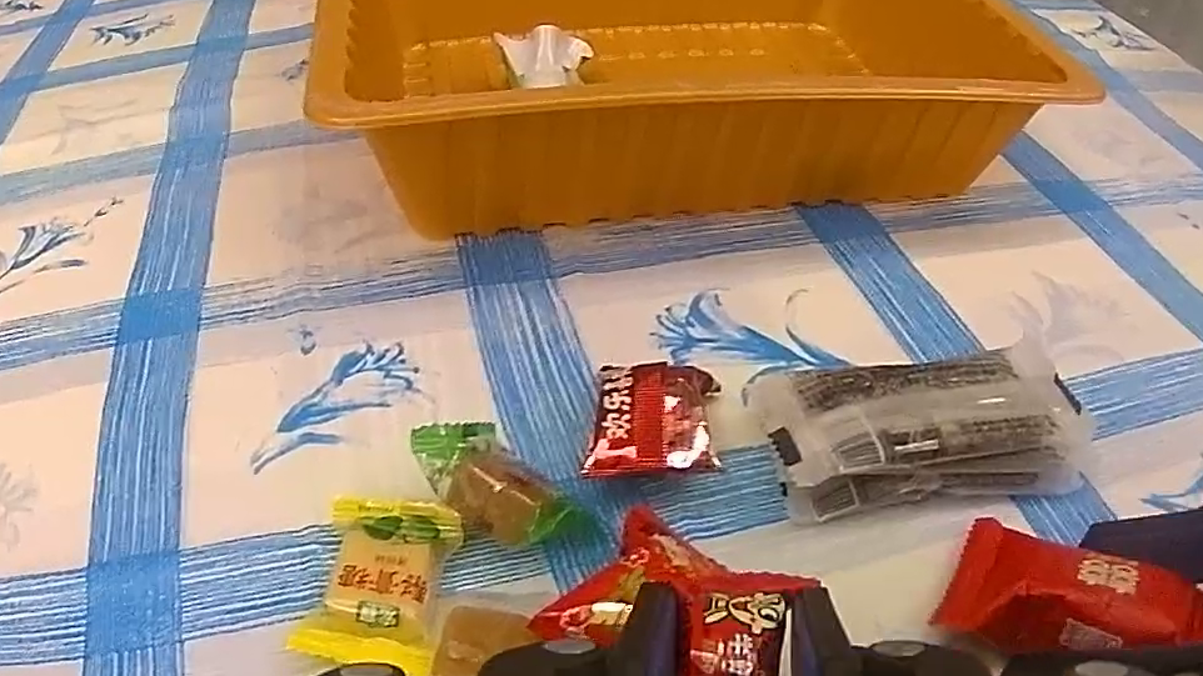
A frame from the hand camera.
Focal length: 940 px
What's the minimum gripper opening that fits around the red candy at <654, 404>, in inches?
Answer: 1 inch
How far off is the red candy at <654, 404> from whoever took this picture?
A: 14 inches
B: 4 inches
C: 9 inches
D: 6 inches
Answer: C: 9 inches
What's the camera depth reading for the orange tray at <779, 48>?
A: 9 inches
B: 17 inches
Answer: B: 17 inches
